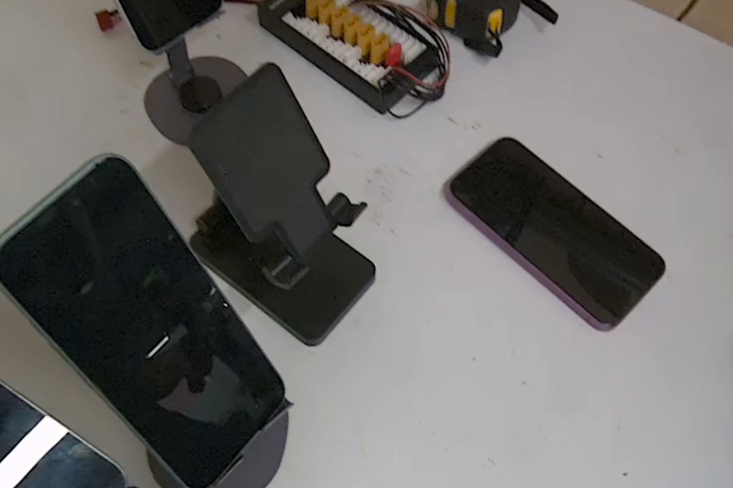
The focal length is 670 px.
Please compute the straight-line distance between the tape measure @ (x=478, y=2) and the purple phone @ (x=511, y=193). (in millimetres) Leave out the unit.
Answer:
157
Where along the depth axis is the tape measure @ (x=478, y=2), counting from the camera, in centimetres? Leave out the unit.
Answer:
51.7
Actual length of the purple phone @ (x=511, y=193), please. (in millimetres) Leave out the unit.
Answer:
145
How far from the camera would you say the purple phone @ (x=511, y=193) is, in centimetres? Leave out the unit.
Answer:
46.9
